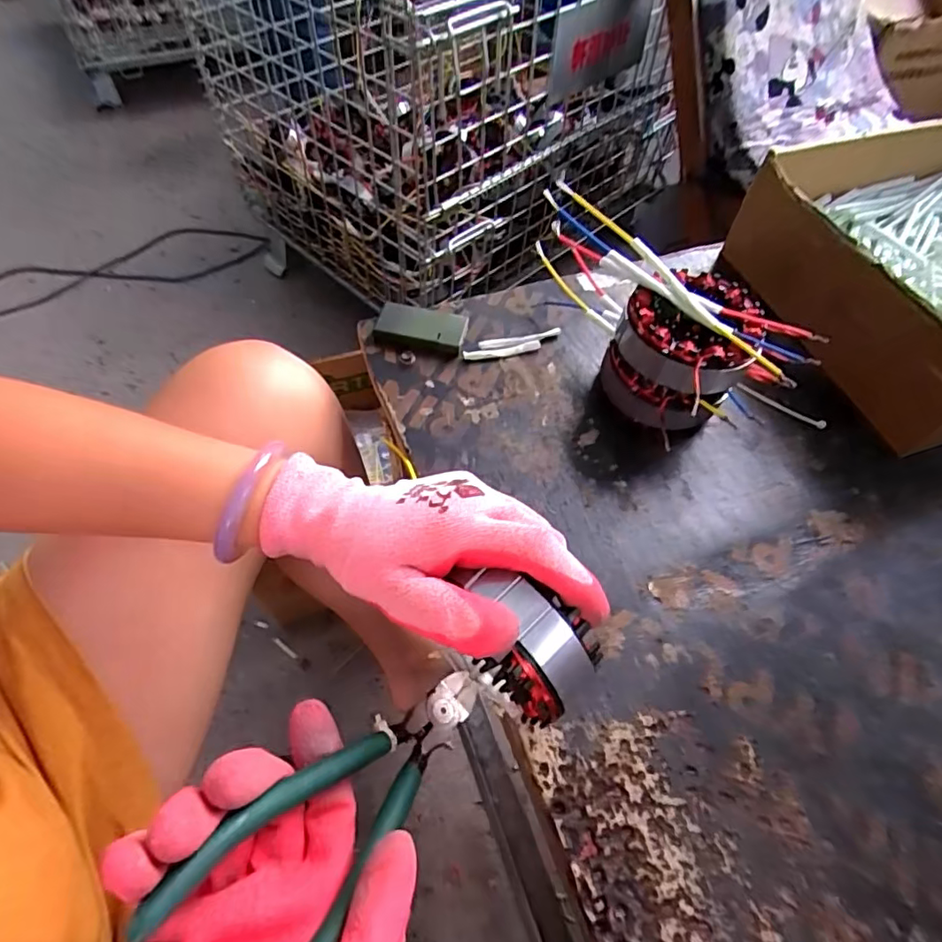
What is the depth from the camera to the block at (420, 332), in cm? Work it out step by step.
Edges: (375, 320), (465, 336)
Physical size across the line of sight ≈ 7.1 cm
Size in the image = √((465 − 375)² + (336 − 320)²) = 91 px
Focal length ≈ 560 px
Depth = focal length × physical size / size in the image = 560 × 7.1 / 91 = 43.7 cm
